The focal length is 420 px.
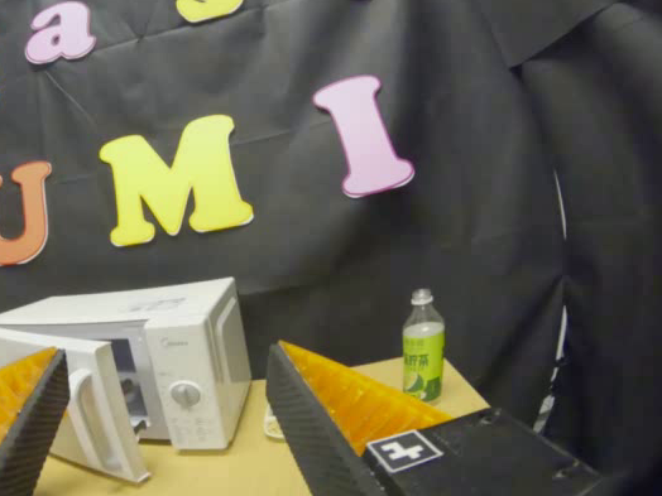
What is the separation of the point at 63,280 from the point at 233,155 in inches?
21.48

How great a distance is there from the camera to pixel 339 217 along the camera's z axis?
85.7 cm

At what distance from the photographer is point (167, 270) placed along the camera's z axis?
857mm

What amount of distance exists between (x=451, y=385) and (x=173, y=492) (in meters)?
0.458

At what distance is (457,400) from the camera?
1.932 ft

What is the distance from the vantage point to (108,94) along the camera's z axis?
80.7cm

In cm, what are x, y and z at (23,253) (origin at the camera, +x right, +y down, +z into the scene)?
(-74.6, 3.8, 79.0)

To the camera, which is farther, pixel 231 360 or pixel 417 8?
pixel 417 8

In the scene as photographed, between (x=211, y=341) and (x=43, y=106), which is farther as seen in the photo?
(x=43, y=106)

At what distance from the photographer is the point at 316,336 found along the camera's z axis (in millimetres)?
877

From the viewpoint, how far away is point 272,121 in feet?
2.804

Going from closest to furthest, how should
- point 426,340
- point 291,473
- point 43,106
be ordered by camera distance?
point 291,473 < point 426,340 < point 43,106

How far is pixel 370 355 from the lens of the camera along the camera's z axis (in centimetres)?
89.1

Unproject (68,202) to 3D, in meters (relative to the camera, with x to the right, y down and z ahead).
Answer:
(-0.624, -0.116, 0.818)

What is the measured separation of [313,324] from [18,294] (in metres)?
0.754

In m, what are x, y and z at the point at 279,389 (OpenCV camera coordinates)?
(-0.014, 0.060, 0.144)

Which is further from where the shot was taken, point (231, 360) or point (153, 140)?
point (153, 140)

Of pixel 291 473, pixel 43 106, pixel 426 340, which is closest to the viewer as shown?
pixel 291 473

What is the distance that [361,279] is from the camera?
2.873 ft

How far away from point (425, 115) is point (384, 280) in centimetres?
41.2

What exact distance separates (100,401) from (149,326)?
0.141 meters

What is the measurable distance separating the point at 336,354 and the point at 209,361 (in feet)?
1.478

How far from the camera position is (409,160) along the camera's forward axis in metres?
0.868
